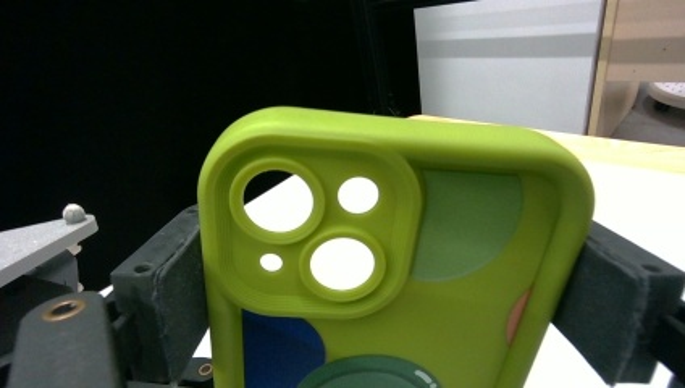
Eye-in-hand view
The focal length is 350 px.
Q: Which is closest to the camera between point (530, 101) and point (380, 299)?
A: point (380, 299)
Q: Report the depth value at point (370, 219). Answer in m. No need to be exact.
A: approx. 0.07 m
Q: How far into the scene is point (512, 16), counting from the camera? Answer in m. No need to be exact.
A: approx. 1.27 m
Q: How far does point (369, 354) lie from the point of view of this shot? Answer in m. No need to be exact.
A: approx. 0.09 m
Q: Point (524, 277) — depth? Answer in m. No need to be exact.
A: approx. 0.07 m
